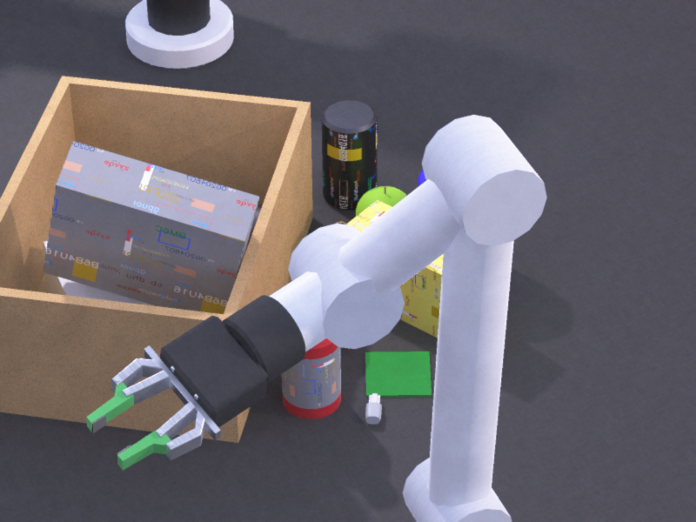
Query: Of the spot at pixel (397, 256) and the tile at pixel (398, 374), which one is farther from the camera?
Result: the tile at pixel (398, 374)
Query: So how far away from us is the spot at pixel (145, 284) in this picture? Use centimetres.
Result: 254 cm
Query: What depth would a depth sensor at the camera report for the can at pixel (348, 153)? Use centimetres.
Result: 277 cm
Query: Distance, the can at pixel (348, 153) to the spot at pixel (145, 284)? Use centimetres.
Result: 36 cm
